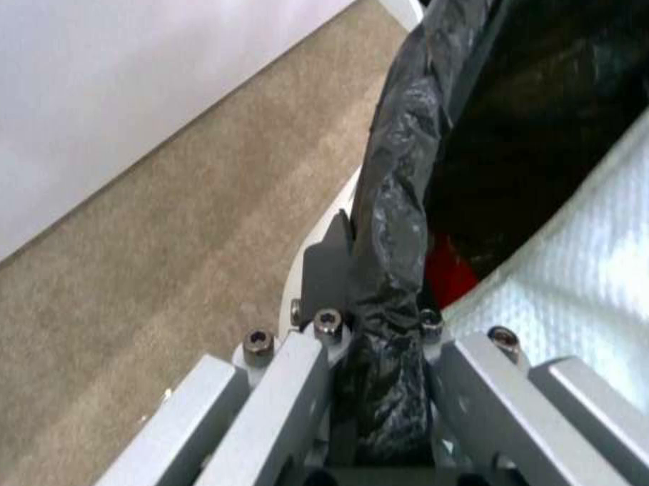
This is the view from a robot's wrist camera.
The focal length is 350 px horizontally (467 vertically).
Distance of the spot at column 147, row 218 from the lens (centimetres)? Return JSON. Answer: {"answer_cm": 44.9}
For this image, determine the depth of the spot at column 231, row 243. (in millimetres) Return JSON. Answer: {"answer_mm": 476}
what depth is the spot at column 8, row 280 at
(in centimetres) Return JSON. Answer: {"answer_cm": 37.6}
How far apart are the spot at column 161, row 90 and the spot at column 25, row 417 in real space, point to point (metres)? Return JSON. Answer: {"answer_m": 0.301}
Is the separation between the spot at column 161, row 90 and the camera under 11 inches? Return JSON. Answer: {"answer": false}
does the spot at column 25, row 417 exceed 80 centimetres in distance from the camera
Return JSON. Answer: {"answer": false}
